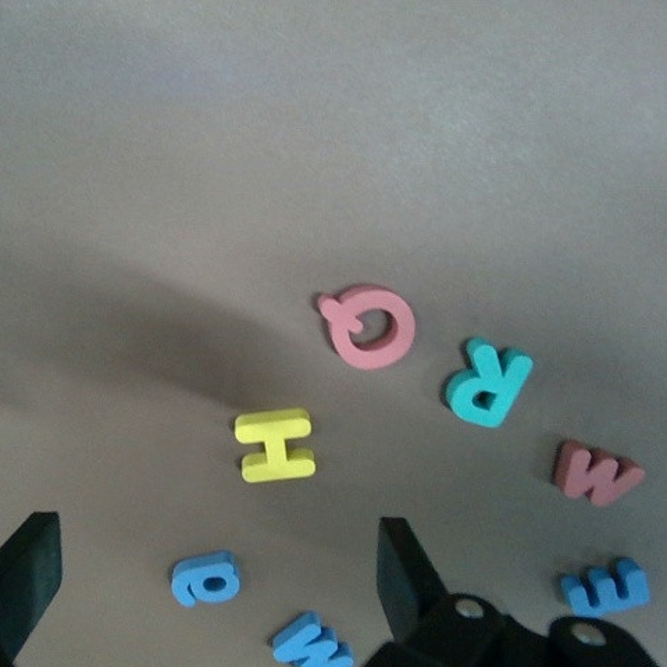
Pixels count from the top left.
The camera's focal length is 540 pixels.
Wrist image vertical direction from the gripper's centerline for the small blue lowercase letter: down
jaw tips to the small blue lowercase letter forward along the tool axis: 0.09 m
